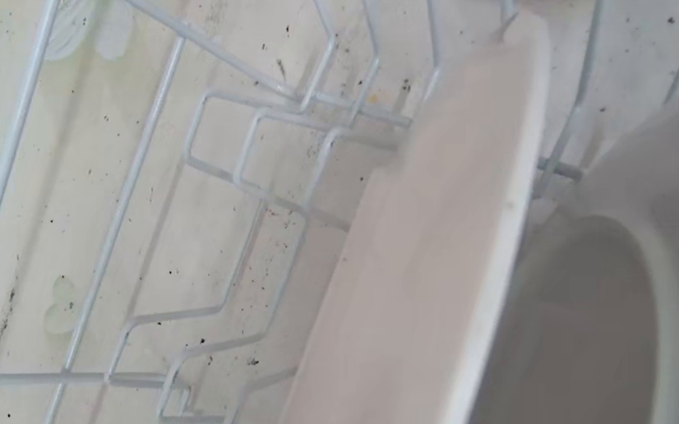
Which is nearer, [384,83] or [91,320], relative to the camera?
[384,83]

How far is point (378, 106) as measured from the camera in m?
0.253

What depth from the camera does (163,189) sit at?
0.956 feet

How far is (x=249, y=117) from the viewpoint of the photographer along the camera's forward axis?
277 mm

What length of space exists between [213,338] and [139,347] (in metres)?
0.048

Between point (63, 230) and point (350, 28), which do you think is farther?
point (63, 230)

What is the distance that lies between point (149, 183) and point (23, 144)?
11.1cm

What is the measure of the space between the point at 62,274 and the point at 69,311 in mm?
21

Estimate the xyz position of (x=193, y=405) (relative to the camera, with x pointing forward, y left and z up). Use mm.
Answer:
(267, 75, -92)

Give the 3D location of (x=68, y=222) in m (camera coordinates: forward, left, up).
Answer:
(0.314, 0.164, -0.006)

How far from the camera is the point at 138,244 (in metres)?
0.292

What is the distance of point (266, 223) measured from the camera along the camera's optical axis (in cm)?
26.6

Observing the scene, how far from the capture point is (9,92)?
13.68 inches

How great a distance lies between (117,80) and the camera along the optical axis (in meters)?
0.313

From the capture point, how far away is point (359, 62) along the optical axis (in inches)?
10.21

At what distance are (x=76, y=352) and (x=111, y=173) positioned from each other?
3.91 inches

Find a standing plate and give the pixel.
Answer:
(388,374)

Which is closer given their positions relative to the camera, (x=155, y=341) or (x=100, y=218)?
(x=155, y=341)
